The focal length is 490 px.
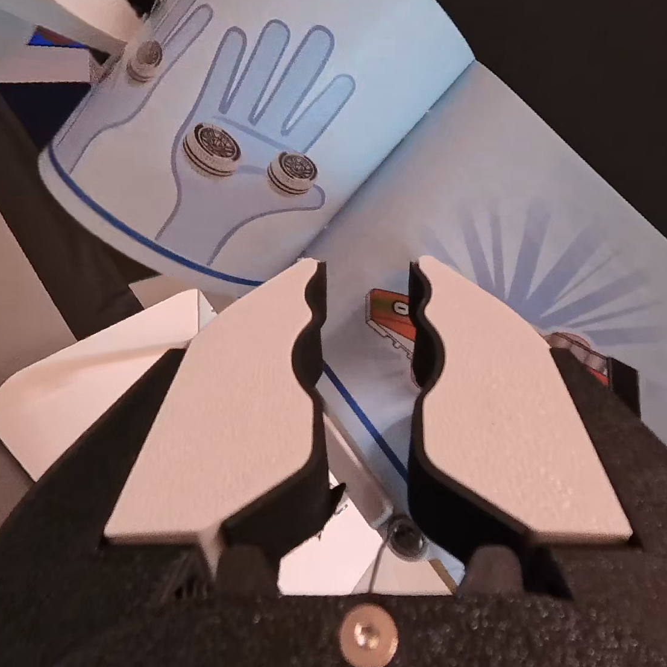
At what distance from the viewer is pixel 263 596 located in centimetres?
5.7

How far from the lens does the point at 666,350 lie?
117mm

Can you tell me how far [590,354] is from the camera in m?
0.13

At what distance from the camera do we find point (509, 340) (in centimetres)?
9.4

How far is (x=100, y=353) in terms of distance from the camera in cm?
32.8

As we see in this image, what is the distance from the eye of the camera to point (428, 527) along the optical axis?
0.254ft

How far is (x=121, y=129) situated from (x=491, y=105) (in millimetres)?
110

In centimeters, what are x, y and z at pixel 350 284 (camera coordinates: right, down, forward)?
(0.7, -1.7, 15.8)

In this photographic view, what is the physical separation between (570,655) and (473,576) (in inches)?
0.49

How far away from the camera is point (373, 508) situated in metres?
0.15

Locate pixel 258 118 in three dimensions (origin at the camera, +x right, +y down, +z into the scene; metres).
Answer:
(-0.021, -0.063, 0.138)

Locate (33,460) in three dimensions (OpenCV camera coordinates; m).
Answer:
(-0.158, 0.066, 0.281)

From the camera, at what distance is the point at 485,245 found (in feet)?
0.45

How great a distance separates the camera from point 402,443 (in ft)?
0.49
